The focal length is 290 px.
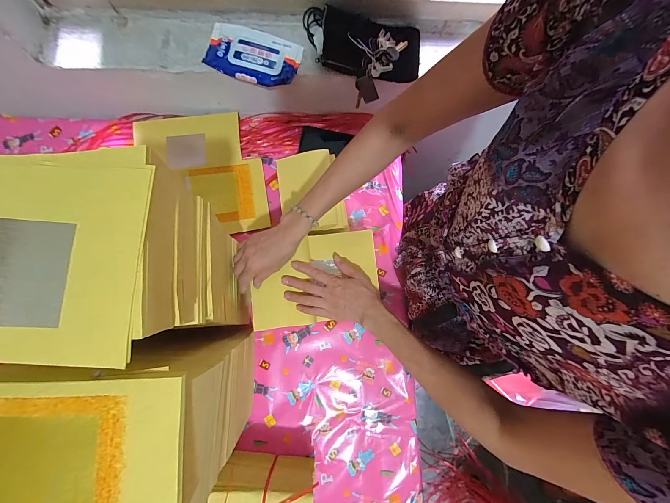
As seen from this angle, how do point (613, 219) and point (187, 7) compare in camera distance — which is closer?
point (613, 219)

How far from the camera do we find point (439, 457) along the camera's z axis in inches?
48.86

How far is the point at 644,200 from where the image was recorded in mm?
149

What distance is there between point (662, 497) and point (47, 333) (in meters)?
0.452

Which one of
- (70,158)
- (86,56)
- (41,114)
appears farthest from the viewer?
(41,114)

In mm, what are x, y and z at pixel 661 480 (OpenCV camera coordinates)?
(210, 148, 184)

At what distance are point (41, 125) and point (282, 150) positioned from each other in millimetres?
554

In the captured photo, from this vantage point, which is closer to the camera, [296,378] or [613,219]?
[613,219]

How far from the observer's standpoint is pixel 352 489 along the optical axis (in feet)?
1.816

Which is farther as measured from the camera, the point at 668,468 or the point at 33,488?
the point at 33,488

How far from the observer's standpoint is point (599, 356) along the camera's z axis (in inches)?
7.63

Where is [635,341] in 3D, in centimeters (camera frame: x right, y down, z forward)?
(18.1, 5.4, 17.2)

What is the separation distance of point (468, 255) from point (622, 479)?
19.8cm

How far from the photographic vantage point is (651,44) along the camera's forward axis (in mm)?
159

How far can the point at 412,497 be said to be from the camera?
1.810ft

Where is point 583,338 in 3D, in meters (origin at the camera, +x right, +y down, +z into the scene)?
(0.171, 0.060, 0.198)

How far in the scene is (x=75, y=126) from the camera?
665 mm

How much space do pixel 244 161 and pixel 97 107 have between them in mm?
348

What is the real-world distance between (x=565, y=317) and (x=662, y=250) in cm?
7.5

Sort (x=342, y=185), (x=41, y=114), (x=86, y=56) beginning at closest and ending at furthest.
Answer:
(x=342, y=185), (x=86, y=56), (x=41, y=114)

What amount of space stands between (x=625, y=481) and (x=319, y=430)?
47.6 centimetres

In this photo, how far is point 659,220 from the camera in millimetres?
145

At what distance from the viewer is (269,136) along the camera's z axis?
0.662m
